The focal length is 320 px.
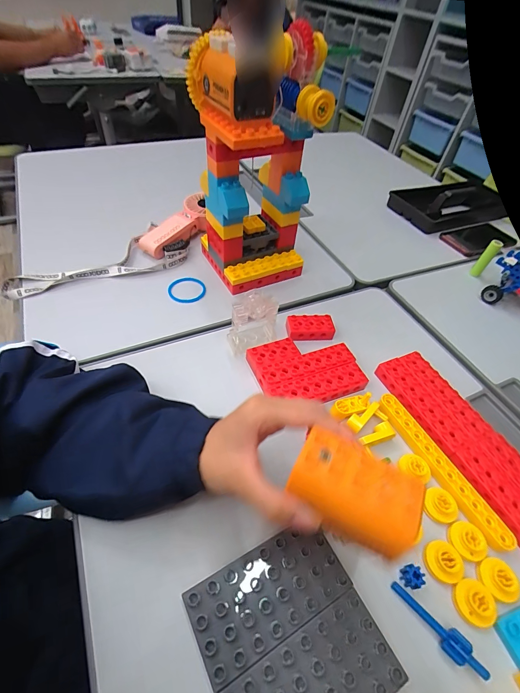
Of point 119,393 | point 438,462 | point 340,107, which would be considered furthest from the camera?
point 340,107

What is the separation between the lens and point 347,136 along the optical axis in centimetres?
116.4

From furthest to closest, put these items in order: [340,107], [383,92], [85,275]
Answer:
1. [340,107]
2. [383,92]
3. [85,275]

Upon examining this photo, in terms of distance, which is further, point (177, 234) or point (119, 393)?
point (177, 234)

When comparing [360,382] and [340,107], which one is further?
[340,107]

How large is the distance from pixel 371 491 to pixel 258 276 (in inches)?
14.34

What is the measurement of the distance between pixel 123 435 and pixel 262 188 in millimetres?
408

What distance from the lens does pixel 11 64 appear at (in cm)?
142.2

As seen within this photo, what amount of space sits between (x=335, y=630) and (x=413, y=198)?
0.838 meters

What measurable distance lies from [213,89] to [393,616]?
1.757ft

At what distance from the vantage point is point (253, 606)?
252 millimetres

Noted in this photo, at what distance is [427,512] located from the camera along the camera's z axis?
31.6 cm

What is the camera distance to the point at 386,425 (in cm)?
35.8

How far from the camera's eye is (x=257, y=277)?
0.498 m

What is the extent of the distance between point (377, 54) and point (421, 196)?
1802 millimetres

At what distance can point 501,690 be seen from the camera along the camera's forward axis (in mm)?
237

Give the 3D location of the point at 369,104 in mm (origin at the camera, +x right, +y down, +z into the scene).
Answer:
(680, -1507, 2050)

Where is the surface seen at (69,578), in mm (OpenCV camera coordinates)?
(-215, 262, 358)

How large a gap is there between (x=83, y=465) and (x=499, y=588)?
369 millimetres

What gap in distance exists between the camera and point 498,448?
34.9 cm

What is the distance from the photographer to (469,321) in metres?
0.555

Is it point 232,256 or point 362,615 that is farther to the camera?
point 232,256

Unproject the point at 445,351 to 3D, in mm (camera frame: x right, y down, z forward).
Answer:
(264, 7, 464)
